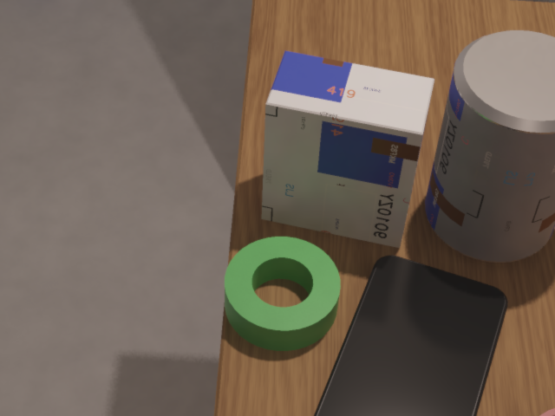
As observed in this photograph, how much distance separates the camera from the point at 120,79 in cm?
154.6

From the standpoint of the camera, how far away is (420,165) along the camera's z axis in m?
0.627

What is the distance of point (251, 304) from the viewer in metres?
0.534

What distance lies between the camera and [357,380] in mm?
520

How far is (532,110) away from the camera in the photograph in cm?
50.2

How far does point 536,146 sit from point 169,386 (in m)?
0.789

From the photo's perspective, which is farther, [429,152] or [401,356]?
[429,152]

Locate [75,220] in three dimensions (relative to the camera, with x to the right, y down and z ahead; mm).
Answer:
(-263, 16, 1370)

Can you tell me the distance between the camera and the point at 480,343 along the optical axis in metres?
0.537

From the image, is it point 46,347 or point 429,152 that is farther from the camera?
point 46,347

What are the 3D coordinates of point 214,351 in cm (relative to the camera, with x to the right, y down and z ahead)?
(-7.5, 17.1, 124.7)

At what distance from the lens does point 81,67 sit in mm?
1560

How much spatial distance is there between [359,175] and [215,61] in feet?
3.476

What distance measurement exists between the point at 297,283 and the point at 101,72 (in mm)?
1052

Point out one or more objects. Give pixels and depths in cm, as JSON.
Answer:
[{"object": "box", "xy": [342, 146], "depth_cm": 53.5}]

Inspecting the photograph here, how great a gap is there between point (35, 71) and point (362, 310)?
43.74 inches

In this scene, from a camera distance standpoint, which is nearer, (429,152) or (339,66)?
(339,66)

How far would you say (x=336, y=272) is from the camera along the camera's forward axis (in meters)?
0.549
